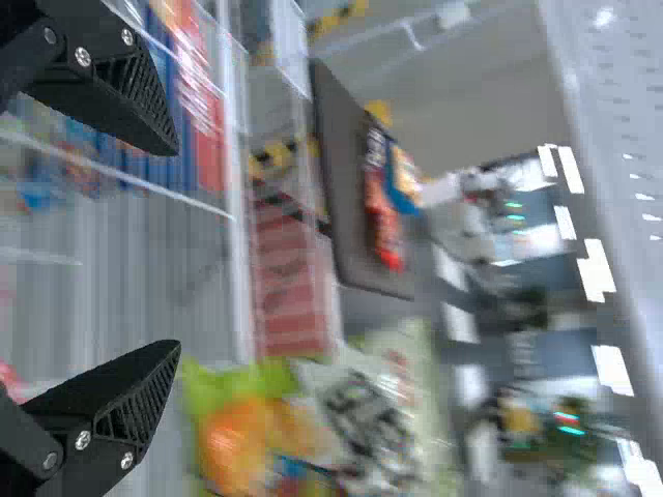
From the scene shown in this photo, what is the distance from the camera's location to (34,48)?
0.299 feet

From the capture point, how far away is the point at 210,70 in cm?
49.6

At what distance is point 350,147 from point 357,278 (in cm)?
47.4

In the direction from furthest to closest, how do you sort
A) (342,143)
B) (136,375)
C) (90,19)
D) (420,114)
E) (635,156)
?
(420,114) → (342,143) → (635,156) → (136,375) → (90,19)

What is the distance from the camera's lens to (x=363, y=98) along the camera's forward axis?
1837mm

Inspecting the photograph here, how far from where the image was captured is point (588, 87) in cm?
31.9

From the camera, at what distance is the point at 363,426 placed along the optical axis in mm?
307

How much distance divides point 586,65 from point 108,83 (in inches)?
13.80

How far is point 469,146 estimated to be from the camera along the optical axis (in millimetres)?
2081

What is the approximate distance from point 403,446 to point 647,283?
20.8 centimetres

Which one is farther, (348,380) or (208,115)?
(208,115)

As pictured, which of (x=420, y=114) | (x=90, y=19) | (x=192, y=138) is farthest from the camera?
(x=420, y=114)

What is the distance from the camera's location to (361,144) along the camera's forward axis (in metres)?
1.502

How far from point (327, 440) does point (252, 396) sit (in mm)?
72

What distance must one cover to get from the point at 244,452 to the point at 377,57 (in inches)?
71.03

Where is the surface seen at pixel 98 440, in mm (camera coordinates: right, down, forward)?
(-61, 50, 104)

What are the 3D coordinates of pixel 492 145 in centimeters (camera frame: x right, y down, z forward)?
(80.6, -52.0, 209.6)

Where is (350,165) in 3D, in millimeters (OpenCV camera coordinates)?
(48, -269, 1355)

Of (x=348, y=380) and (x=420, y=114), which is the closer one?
(x=348, y=380)

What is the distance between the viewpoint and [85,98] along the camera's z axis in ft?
0.385

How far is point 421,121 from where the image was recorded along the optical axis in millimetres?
1826

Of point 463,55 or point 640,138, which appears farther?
point 463,55
